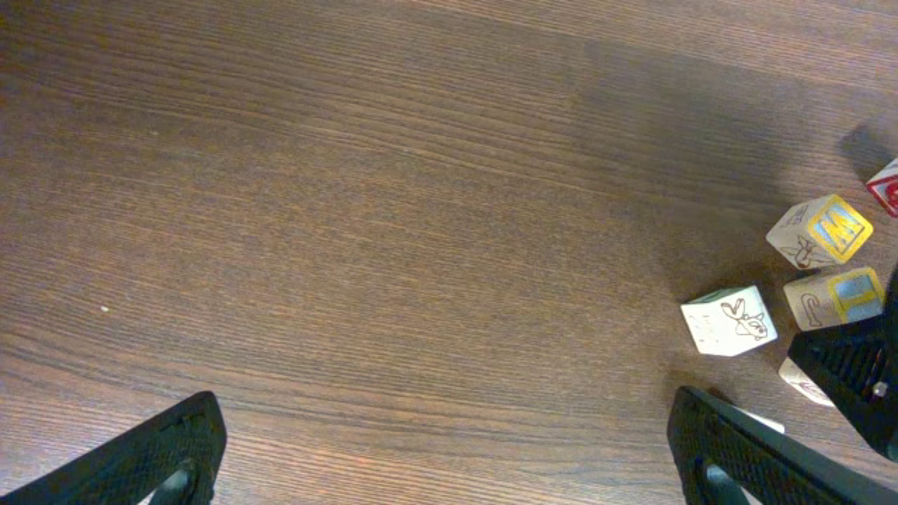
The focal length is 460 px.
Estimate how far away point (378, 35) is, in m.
0.294
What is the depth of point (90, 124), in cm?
27.7
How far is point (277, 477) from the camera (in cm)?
24.9
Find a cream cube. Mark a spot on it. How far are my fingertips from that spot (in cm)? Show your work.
Where the fingertips would meet: at (445, 415), depth: about 9.5 cm
Cream cube: at (727, 317), depth: about 24.4 cm
Forward = object depth - fingertip depth = 24.4 - 9.5 = 14.9 cm
Right of the fingertips: about 15.0 cm
Down from the fingertips: about 0.1 cm
Straight-line distance = sqrt(forward^2 + right^2 + down^2) = sqrt(14.9^2 + 15.0^2 + 0.1^2) = 21.1 cm
